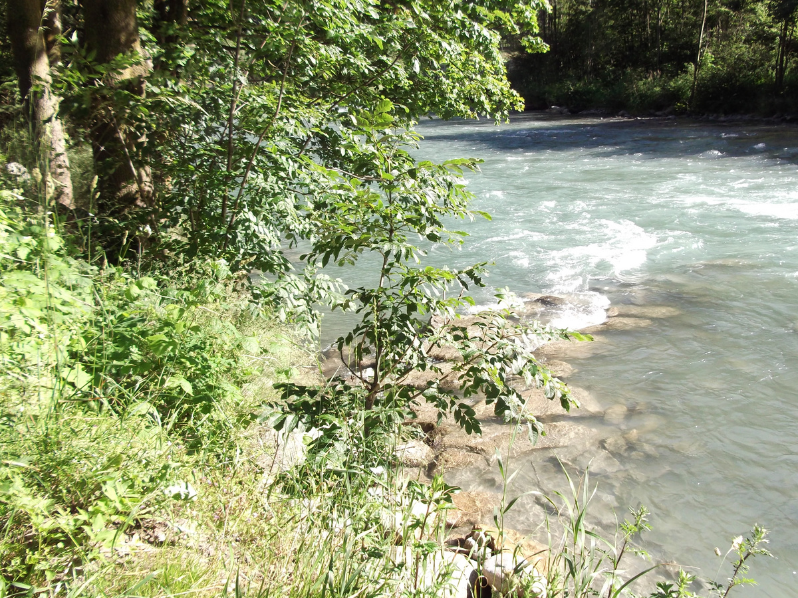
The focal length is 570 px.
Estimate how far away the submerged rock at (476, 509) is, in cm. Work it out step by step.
Opposite edges: (447, 525), (499, 499)
True size: about 40.6 cm
Size in the image = sqrt((499 - 447)^2 + (525 - 499)^2) = 58 px
Depth = focal length * true size / size in the image = 570 * 40.6 / 58 = 399.0 cm
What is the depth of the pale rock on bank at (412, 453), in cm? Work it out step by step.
Opposite edges: (394, 453), (435, 453)
True size: about 33.2 cm
Size in the image = 435 - 394 = 41 px
Depth = focal length * true size / size in the image = 570 * 33.2 / 41 = 461.6 cm
